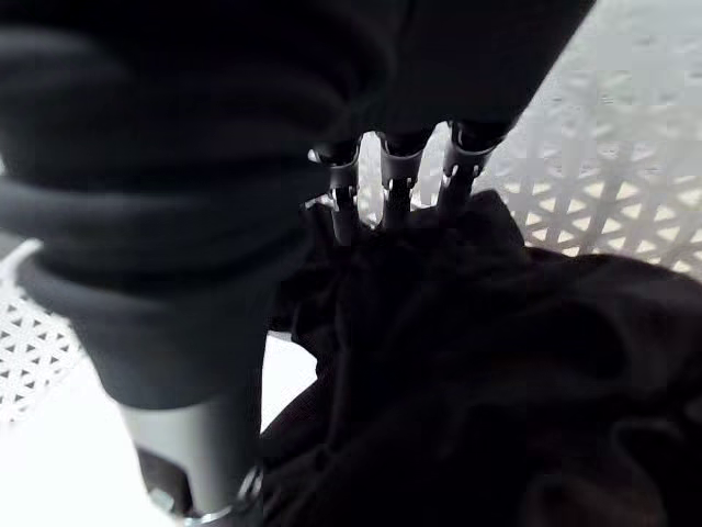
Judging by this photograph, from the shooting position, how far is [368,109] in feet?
0.247

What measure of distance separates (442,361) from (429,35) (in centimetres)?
10.7

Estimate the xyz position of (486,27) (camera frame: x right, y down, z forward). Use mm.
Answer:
(27, -45, 62)

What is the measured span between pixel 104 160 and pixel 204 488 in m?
0.081

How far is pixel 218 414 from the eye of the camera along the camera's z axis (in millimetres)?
79

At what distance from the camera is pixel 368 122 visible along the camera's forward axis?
0.080m

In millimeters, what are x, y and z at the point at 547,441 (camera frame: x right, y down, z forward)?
(65, 50, 106)

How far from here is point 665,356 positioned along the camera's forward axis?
4.49 inches

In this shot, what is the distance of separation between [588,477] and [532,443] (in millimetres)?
16

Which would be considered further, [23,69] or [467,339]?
[467,339]

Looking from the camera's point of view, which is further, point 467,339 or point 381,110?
point 467,339

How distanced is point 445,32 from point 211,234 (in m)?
0.053

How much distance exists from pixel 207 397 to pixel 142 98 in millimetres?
57

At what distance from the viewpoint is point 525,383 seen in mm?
118

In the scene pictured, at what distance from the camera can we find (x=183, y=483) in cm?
8.6

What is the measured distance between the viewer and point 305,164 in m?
0.064

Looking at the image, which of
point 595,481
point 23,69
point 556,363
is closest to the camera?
point 23,69

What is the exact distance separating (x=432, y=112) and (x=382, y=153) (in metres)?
0.066

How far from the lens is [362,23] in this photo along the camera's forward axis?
0.051 m

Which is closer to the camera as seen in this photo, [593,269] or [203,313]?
[203,313]

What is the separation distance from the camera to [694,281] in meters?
0.134

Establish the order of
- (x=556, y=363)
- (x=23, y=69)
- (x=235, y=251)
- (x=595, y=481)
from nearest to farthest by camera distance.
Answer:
(x=23, y=69)
(x=235, y=251)
(x=595, y=481)
(x=556, y=363)

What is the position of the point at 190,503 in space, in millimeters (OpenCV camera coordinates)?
(-38, 58, 91)
